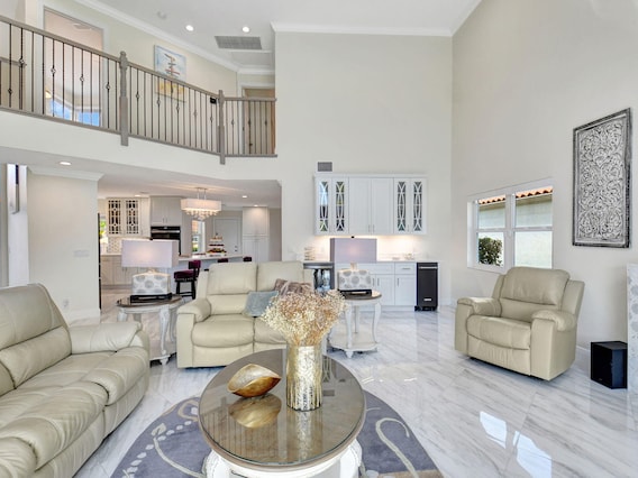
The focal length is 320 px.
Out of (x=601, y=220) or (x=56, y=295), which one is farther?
(x=56, y=295)

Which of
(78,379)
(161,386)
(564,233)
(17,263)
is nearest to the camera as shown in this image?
(78,379)

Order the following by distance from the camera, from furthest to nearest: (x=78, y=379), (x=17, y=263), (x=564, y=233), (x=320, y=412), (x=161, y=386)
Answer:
(x=17, y=263) → (x=564, y=233) → (x=161, y=386) → (x=78, y=379) → (x=320, y=412)

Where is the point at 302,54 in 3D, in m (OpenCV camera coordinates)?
(-0.31, -3.53, 6.06)

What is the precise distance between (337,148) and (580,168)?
3748 millimetres

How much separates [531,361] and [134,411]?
347 centimetres

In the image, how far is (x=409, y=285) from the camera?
18.9 feet

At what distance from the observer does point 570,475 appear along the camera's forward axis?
1.83m

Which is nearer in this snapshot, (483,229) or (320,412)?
(320,412)

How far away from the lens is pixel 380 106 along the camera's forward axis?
6.17 metres

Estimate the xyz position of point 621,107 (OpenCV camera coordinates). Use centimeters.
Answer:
(292, -127, 311)

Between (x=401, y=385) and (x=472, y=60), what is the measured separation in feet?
18.1

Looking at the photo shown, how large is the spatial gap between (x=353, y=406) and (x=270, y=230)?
965 cm

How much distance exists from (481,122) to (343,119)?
2407 mm

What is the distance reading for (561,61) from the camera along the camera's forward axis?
3782 mm

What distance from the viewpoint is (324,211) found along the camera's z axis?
5834 mm

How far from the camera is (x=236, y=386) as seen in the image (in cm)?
163

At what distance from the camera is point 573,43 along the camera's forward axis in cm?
361

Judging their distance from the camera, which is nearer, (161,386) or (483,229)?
(161,386)

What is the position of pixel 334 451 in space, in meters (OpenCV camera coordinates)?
(0.06, 0.85, 1.27)

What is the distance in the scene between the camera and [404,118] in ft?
20.3

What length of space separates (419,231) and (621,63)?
11.1 ft

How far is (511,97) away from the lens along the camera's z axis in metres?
4.62
